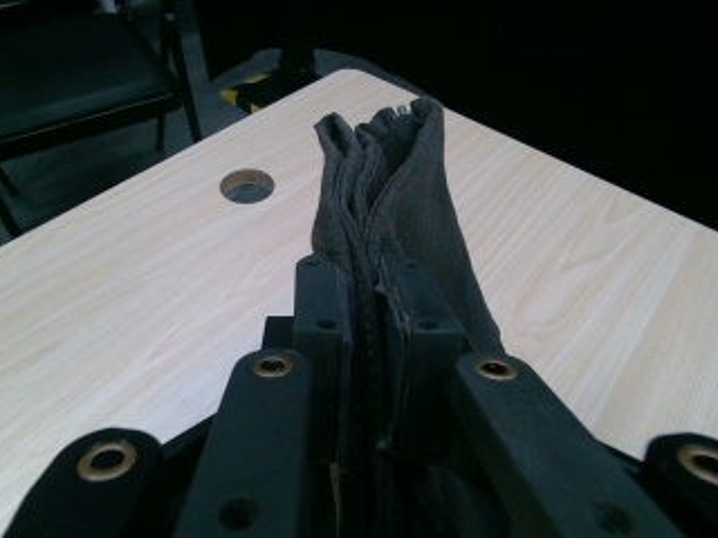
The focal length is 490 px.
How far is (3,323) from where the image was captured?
1.042 ft

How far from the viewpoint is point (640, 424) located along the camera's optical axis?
322mm

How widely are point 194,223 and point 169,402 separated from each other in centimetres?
16.3

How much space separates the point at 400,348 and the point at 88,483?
4.8 centimetres

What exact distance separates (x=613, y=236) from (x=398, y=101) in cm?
26.5

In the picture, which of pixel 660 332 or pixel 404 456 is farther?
pixel 660 332

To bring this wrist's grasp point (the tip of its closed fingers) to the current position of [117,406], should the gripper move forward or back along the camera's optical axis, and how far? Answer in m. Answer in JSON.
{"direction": "forward", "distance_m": 0.176}

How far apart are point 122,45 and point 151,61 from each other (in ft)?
0.332

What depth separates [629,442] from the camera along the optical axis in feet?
1.026

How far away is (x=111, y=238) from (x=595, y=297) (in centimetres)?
38.5

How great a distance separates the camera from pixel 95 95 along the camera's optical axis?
885mm

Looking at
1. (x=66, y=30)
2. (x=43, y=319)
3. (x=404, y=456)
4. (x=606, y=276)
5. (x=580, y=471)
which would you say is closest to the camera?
(x=580, y=471)

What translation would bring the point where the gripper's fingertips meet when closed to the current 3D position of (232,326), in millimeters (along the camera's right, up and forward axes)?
(-89, -33, 223)

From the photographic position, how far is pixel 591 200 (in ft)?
1.534

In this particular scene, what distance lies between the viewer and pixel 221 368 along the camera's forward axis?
1.031 feet

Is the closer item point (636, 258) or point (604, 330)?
point (604, 330)

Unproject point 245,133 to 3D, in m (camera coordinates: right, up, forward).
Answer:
(-0.117, 0.139, 0.491)

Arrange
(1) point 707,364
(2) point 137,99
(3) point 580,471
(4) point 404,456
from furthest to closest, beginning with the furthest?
(2) point 137,99, (1) point 707,364, (4) point 404,456, (3) point 580,471

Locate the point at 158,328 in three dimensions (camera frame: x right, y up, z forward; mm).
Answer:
(-140, -42, 329)

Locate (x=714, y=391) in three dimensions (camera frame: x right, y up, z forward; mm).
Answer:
(236, -82, 344)

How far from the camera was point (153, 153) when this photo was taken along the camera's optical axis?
143.8 cm

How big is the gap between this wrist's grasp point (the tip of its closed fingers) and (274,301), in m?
0.250

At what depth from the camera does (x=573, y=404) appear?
0.326 m

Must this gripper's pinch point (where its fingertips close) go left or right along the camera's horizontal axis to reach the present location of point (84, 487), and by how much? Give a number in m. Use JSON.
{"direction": "left", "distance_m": 0.029}

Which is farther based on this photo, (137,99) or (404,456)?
(137,99)

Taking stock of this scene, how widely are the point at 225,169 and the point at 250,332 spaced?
0.187m

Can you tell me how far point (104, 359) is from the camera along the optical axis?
1.013 ft
